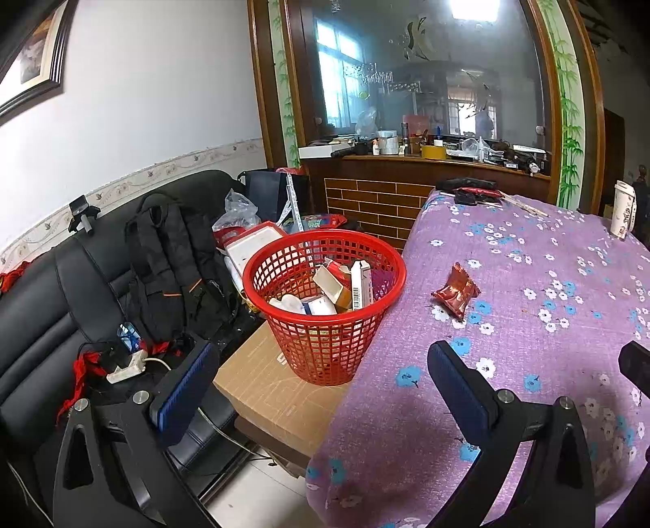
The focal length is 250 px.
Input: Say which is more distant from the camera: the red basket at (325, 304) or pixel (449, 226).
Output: pixel (449, 226)
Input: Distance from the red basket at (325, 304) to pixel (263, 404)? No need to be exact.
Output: approximately 19 centimeters
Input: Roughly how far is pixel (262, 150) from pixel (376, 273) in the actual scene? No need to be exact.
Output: approximately 156 centimeters
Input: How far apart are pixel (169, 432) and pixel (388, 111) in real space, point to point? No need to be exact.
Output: approximately 132 centimeters
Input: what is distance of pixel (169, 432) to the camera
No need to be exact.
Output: approximately 6 centimeters
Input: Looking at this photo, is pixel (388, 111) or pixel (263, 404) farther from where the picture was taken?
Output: pixel (388, 111)
